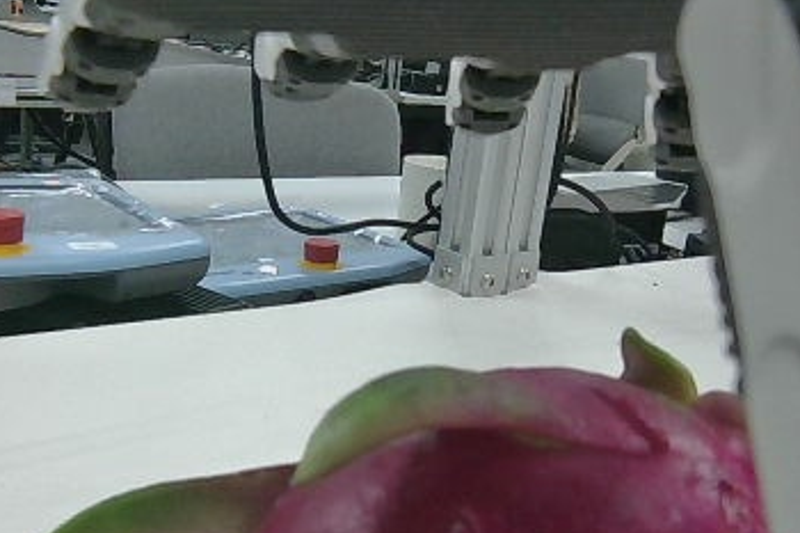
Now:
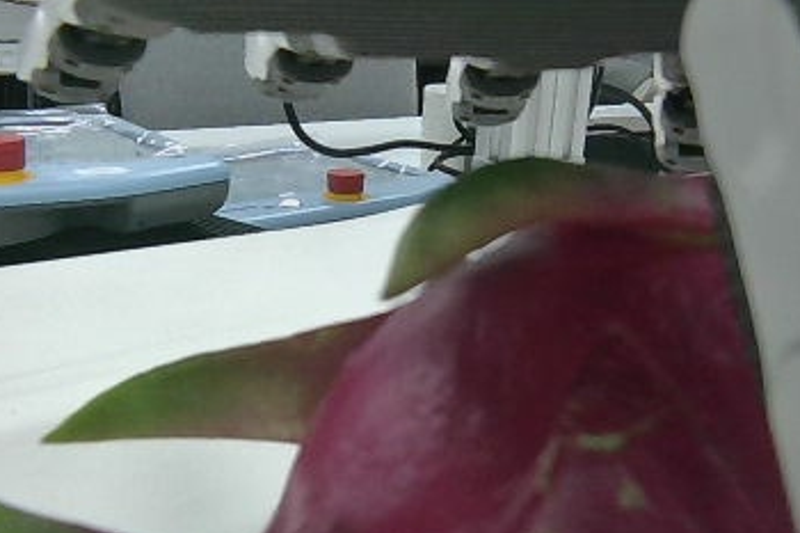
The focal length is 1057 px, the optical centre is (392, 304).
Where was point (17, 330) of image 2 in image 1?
[9, 403]
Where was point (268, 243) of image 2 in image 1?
[241, 322]
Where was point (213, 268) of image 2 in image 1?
[190, 347]
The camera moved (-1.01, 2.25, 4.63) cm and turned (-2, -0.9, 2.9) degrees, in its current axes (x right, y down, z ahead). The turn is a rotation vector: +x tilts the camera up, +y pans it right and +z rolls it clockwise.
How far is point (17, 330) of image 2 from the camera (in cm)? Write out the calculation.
In image 1: (9, 403)
Lens distortion: small
Without the rotation = (9, 403) rotated by (2, 0.9, -2.9) degrees = (33, 384)
Parallax in y = 384 − 330 = 54 px
Pixels from centre = 384 − 304 = 80 px
Depth = (focal length × move down − pixels from centre × move ahead) ÷ parallax = (1057 × 2.25 − 80 × 4.63) ÷ 54 = (2378.25 − 370.4) ÷ 54 = 2007.85 ÷ 54 = 37.2 cm
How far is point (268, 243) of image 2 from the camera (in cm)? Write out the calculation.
In image 1: (241, 322)
Lens distortion: small
Without the rotation = (241, 322) rotated by (2, 0.9, -2.9) degrees = (258, 292)
Parallax in y = 292 − 243 = 49 px
Pixels from centre = 292 − 304 = -12 px
Depth = (focal length × move down − pixels from centre × move ahead) ÷ parallax = (1057 × 2.25 − (-12) × 4.63) ÷ 49 = (2378.25 − (-55.56)) ÷ 49 = 2433.81 ÷ 49 = 49.7 cm
